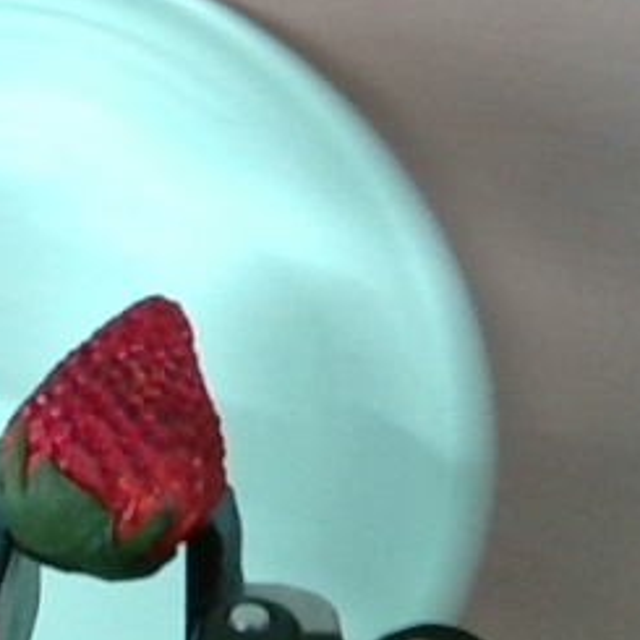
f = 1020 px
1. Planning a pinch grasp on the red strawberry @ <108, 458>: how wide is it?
1.3 inches
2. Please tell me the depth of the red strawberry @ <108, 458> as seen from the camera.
5.1 inches
